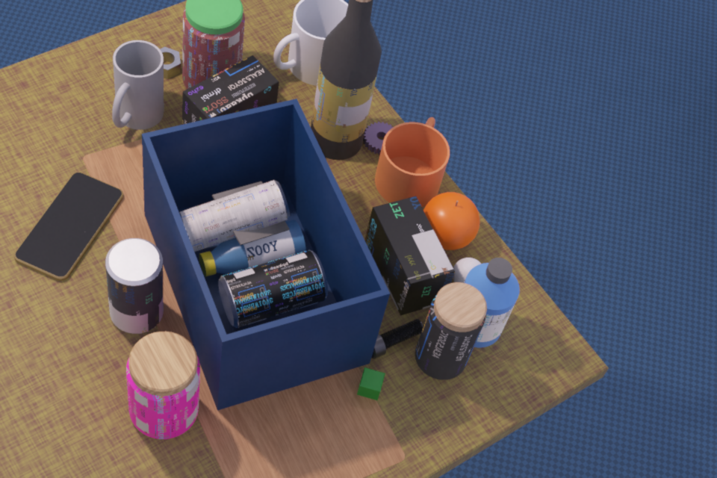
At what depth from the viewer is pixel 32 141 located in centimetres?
161.1

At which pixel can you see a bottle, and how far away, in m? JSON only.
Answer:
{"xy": [252, 252], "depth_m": 1.496}

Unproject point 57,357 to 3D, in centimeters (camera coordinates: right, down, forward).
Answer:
(-36.4, 14.3, 143.8)

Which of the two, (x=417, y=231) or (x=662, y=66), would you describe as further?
(x=662, y=66)

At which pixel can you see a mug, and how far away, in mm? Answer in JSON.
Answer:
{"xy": [412, 157], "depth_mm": 1676}

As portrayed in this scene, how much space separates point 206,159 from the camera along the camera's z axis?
59.40 inches

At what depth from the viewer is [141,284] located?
54.02 inches

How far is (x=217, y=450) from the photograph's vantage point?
1397 mm

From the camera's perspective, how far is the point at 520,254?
264.6cm

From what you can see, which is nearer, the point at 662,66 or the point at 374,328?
the point at 374,328

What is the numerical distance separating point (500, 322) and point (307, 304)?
240 mm

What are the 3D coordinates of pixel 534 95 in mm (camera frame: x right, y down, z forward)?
(432, -351, 2917)

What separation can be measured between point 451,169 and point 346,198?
115.7 cm

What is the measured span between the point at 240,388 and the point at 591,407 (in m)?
1.24

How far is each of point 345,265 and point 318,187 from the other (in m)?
0.10

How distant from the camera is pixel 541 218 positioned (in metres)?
2.71

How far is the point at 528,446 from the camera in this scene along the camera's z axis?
238.4cm

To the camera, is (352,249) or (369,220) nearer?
(352,249)

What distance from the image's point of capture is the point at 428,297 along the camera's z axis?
1.52 m
